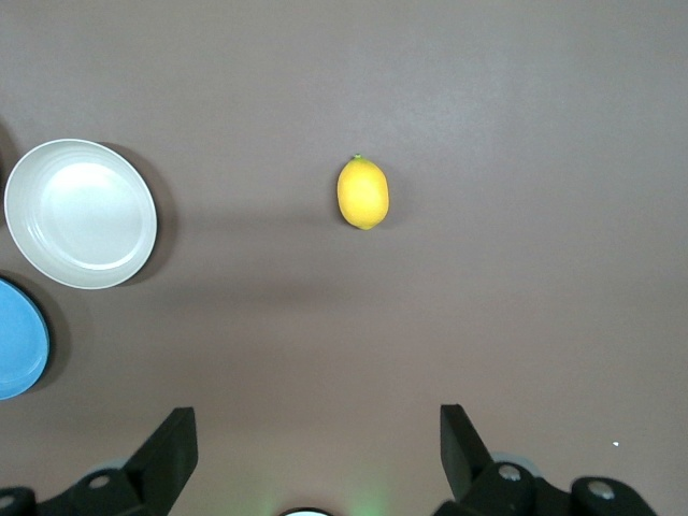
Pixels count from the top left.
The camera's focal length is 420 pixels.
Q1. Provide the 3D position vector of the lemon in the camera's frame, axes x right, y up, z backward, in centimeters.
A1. (1.8, 8.9, -49.7)

